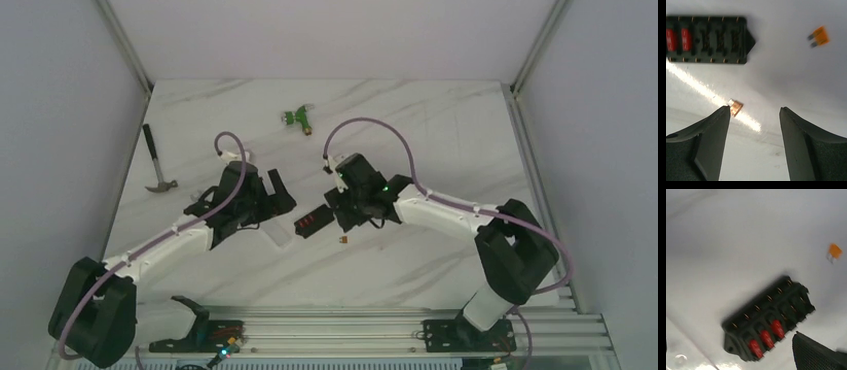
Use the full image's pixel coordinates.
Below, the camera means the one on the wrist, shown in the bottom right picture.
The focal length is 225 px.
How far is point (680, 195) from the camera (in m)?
0.19
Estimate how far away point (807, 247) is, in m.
0.27
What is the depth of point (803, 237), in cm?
25.9
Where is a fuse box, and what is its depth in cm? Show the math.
Position in the image: (769, 325)
Endpoints: (727, 352), (802, 285)
Apparent span = √((802 − 727)² + (352 − 285)²) = 101 px
Actual span ≈ 10.5 cm
Distance from the camera = focal length × actual span / apparent span = 225 × 10.5 / 101 = 23.4 cm
